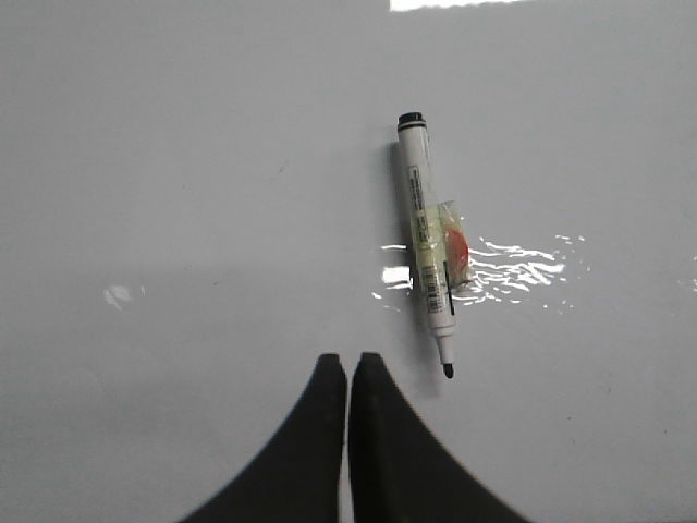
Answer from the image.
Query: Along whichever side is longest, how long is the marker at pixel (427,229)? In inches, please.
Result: 5.4
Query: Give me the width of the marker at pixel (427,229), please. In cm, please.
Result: 1.6
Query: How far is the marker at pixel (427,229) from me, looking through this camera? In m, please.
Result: 0.274
